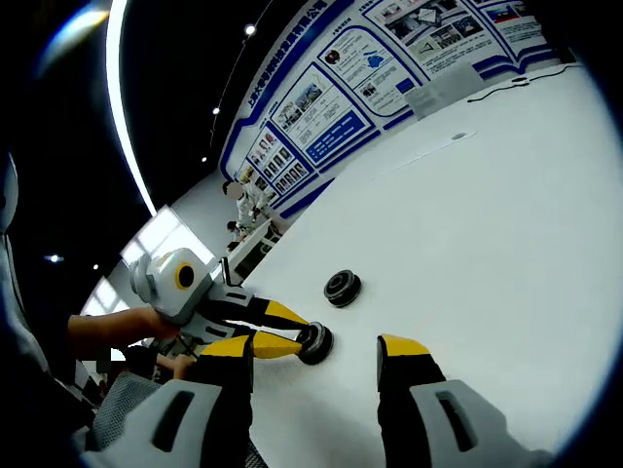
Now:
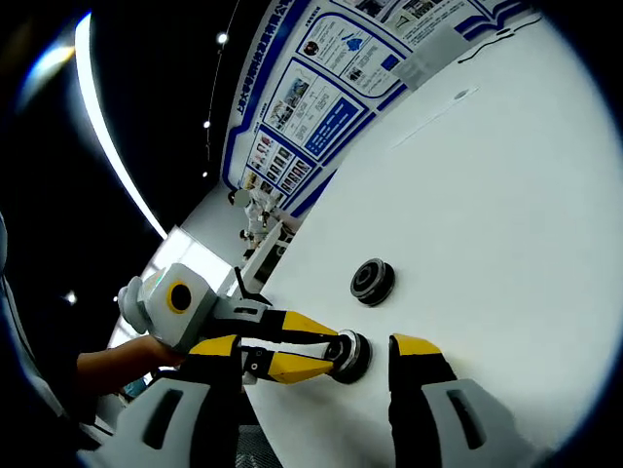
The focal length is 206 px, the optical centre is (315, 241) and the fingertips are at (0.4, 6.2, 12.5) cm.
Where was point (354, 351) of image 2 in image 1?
[319, 338]
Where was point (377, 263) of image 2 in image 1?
[348, 274]
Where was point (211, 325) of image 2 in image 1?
[206, 303]
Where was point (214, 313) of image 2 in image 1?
[209, 294]
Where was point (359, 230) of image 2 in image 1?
[340, 244]
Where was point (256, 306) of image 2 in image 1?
[245, 293]
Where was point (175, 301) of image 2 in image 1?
[181, 279]
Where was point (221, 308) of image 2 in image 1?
[215, 291]
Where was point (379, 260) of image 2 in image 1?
[350, 272]
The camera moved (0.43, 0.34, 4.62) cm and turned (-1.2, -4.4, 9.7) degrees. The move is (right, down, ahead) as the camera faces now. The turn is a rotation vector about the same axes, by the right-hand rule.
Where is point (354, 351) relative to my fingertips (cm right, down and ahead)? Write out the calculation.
Same point in image 1: (319, 338)
Lens distortion: too large to triangulate
Estimated depth ≈ 13.1 cm
Right of the camera ≈ 2.8 cm
Down from the camera ≈ 7.9 cm
Offset = (right, down, depth) − fingertips = (2.8, 7.9, 13.1) − (0.4, 6.2, 12.5) = (2.4, 1.7, 0.6) cm
Between the fingers? maybe
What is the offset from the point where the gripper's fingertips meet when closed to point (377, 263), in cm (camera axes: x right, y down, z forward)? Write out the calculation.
Same point in image 1: (348, 274)
Lens distortion: small
Corrected for the turn = (348, 274) rotated by (1.2, 4.4, -9.7) degrees = (369, 263)
Shift in x = 369 − 377 = -8 px, too small to triangulate
Estimated depth ≈ 18.0 cm
Right of the camera ≈ 5.6 cm
Down from the camera ≈ 2.0 cm
Offset = (right, down, depth) − fingertips = (5.6, 2.0, 18.0) − (0.4, 6.2, 12.5) = (5.2, -4.2, 5.5) cm
Between the fingers? no
